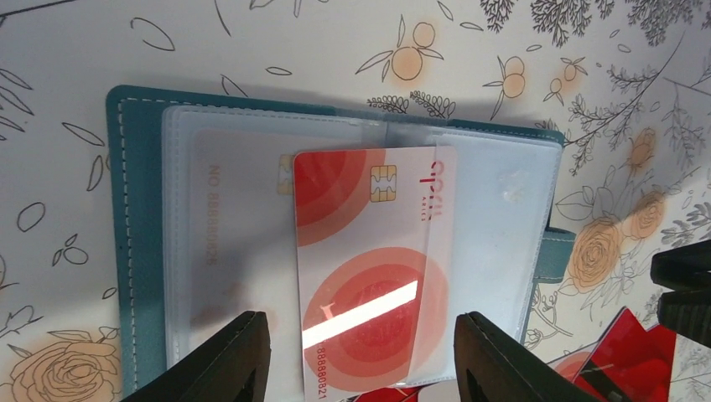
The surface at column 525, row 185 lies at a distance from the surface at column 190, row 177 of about 4.4 in.
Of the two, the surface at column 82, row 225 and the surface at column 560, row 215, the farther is the surface at column 560, row 215.
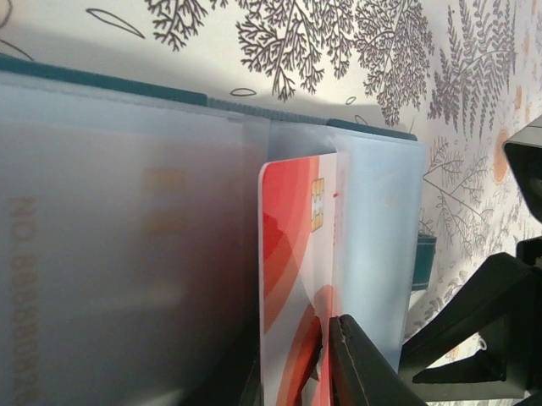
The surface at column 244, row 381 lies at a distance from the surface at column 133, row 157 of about 1.8 in.
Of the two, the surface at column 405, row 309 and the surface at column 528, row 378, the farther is the surface at column 528, row 378.
